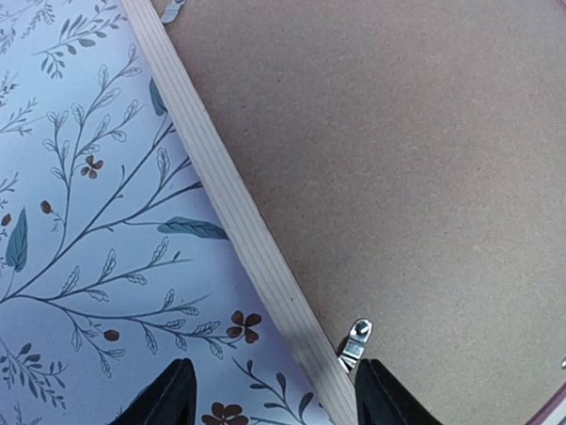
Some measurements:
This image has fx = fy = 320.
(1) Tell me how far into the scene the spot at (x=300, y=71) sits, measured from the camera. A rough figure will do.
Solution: 14 cm
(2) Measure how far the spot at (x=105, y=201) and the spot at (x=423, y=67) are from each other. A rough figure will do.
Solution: 16 cm
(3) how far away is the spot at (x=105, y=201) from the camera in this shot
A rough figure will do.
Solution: 13 cm
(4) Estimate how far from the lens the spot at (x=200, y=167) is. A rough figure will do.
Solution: 13 cm
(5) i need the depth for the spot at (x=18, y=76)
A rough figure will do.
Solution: 14 cm
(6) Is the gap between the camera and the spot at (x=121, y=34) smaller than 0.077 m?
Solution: No
